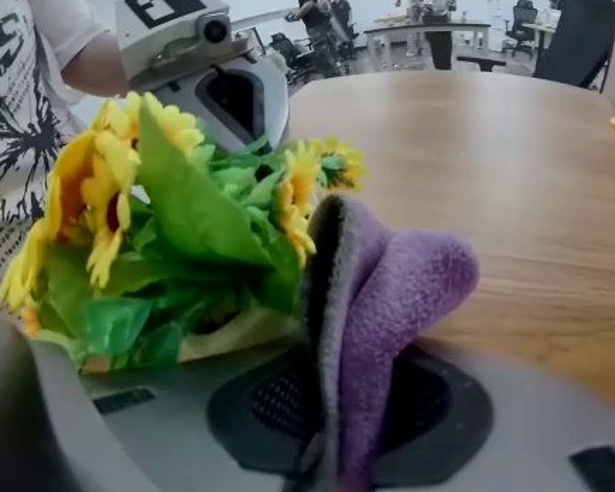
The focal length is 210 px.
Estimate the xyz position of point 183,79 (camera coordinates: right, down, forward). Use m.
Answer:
(-0.099, -0.118, 0.125)

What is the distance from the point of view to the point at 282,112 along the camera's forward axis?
0.120 meters

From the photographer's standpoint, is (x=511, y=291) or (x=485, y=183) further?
(x=485, y=183)

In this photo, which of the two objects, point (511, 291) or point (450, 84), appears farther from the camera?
point (450, 84)

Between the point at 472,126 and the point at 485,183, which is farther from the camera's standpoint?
the point at 472,126

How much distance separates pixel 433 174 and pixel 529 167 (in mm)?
113

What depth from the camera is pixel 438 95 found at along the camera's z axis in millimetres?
269

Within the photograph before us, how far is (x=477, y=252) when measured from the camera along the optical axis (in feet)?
0.428

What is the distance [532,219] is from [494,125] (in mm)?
170

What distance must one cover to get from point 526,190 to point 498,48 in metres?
5.273

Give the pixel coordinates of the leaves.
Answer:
(191, 219)

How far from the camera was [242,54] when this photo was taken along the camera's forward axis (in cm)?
13.4

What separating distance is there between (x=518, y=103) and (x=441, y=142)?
19.9 cm

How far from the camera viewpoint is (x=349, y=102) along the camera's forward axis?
349 millimetres

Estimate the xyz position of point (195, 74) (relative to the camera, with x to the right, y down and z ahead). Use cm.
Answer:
(-9.1, -12.5, 12.7)

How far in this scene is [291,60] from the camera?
2587 millimetres

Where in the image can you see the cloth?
(382, 290)

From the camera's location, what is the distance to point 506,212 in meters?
0.132

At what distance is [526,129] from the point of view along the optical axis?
16.3cm
